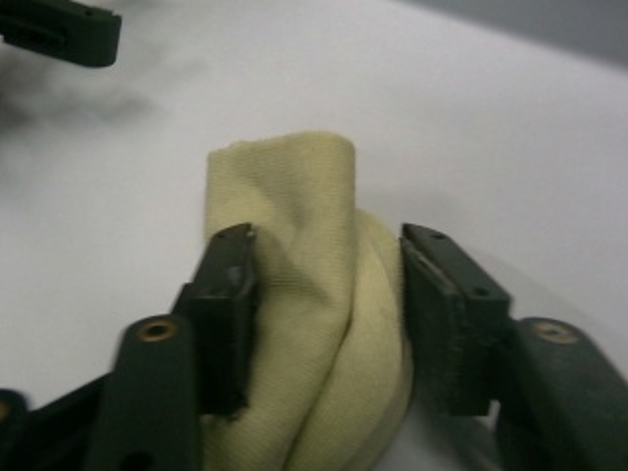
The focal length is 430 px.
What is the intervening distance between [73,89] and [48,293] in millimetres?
112

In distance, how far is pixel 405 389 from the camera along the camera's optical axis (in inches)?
3.26

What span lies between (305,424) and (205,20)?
0.641ft

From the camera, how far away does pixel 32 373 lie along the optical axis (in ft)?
0.425

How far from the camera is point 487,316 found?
0.069 meters

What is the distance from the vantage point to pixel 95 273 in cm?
14.3

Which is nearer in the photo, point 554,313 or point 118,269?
point 554,313

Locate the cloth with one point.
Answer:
(297, 185)

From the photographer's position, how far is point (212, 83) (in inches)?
7.02

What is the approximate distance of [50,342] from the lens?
134mm

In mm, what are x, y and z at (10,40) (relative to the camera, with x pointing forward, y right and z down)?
(154, -115, -74)

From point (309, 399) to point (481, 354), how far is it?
30 millimetres

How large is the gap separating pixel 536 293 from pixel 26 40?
19.3 centimetres

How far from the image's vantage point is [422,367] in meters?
0.081

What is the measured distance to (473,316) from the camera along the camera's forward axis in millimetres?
69

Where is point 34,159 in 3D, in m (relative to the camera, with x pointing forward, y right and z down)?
(0.182, -0.125, -0.034)

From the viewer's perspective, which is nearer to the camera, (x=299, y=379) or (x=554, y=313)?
(x=299, y=379)
